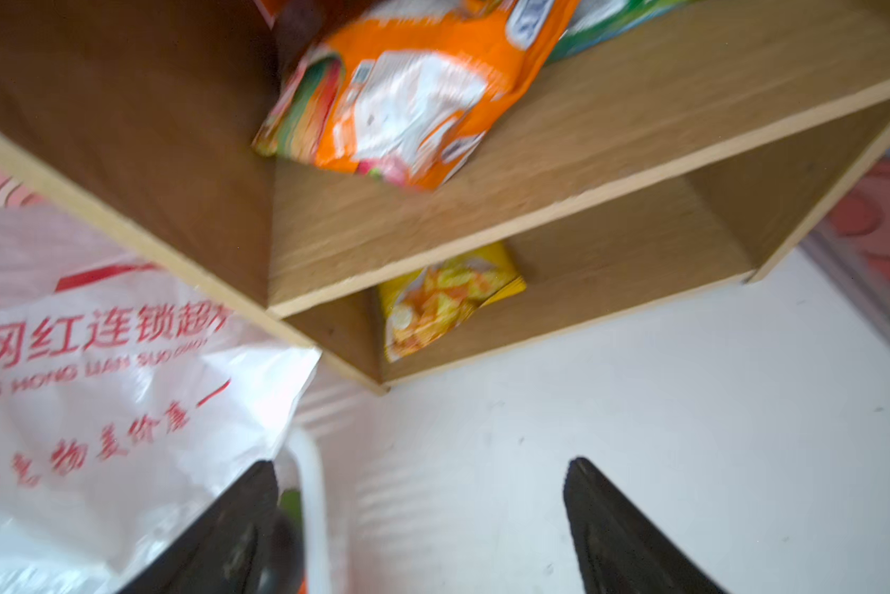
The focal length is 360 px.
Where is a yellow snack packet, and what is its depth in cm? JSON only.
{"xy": [449, 306], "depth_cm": 29.5}
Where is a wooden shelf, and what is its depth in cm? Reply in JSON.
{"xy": [537, 189], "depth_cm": 16.6}
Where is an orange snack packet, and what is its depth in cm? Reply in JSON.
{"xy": [404, 97], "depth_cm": 16.6}
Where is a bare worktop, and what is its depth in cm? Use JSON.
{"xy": [648, 425], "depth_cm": 25.1}
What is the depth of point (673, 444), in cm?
24.2
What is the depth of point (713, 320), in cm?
26.8
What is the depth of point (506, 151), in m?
0.181
